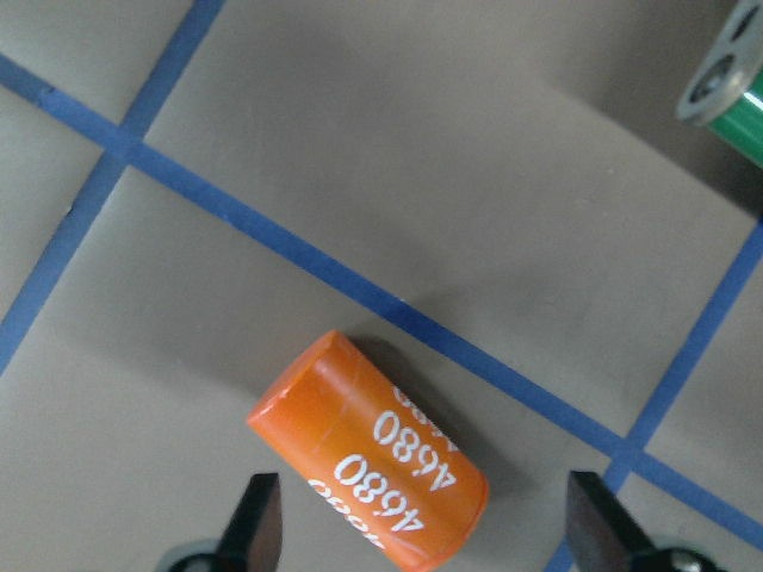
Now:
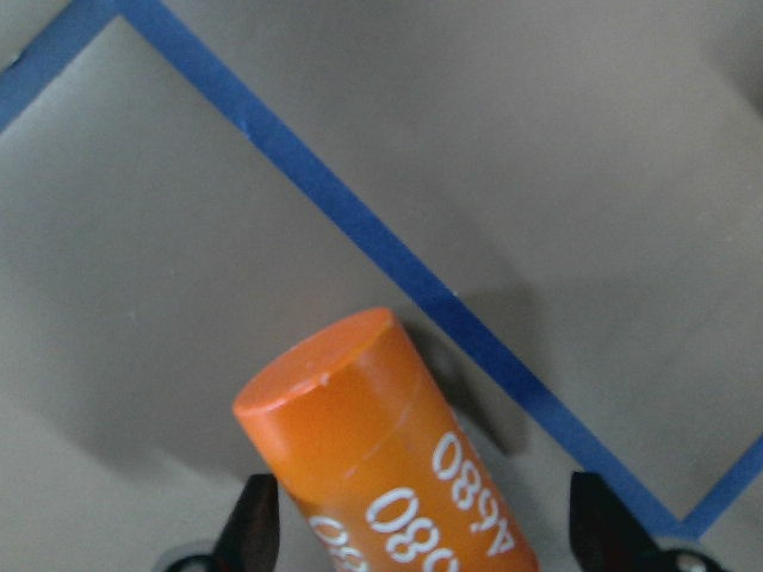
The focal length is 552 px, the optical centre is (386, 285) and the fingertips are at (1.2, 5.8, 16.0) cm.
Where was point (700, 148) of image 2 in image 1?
[563, 151]
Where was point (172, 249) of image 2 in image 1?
[196, 311]
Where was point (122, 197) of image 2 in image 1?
[156, 283]
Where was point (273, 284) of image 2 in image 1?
[269, 321]
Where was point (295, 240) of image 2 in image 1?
[278, 287]
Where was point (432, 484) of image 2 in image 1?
[376, 448]
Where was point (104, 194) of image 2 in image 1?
[144, 284]
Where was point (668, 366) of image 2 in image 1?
[581, 319]
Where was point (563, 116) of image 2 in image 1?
[451, 153]
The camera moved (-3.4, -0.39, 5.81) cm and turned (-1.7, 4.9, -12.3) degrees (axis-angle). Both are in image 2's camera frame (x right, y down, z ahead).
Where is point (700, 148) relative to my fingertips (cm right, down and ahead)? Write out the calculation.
In image 1: (563, 151)
Lens distortion: small
Corrected for the turn = (563, 151) rotated by (1.7, -4.9, 12.3) degrees = (539, 172)
Disparity in x = 539 - 700 = -161 px
Pixels from centre = 539 - 386 = 153 px
Depth = (focal length * move right - pixels from centre * move ahead) / disparity = (552 * (-3.4) - 153 * 5.81) / (-161) = (-1876.8 - 888.93) / (-161) = -2765.73 / (-161) = 17.2 cm
Right of the camera = (x - centre x) * depth / focal length = (700 - 386) * 17.2 / 552 = 9.8 cm
Down from the camera = (y - centre y) * depth / focal length = (148 - 285) * 17.2 / 552 = -4.3 cm
Offset = (right, down, depth) - fingertips = (9.8, -4.3, 17.2) - (1.2, 5.8, 16.0) = (8.6, -10.1, 1.2) cm
Would closing now pinch that exact spot? no
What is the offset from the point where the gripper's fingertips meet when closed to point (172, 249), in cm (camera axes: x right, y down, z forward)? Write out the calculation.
In image 1: (196, 311)
Lens distortion: small
Corrected for the turn = (196, 311) rotated by (1.7, -4.9, 12.3) degrees = (142, 248)
Disparity in x = 142 - 172 = -30 px
Pixels from centre = 142 - 386 = -244 px
Depth = (focal length * move right - pixels from centre * move ahead) / disparity = (552 * (-3.4) - (-244) * 5.81) / (-30) = (-1876.8 - (-1417.64)) / (-30) = -459.16 / (-30) = 15.3 cm
Right of the camera = (x - centre x) * depth / focal length = (172 - 386) * 15.3 / 552 = -5.9 cm
Down from the camera = (y - centre y) * depth / focal length = (249 - 285) * 15.3 / 552 = -1.0 cm
Offset = (right, down, depth) - fingertips = (-5.9, -1.0, 15.3) - (1.2, 5.8, 16.0) = (-7.1, -6.8, -0.7) cm
Would closing now pinch that exact spot? no
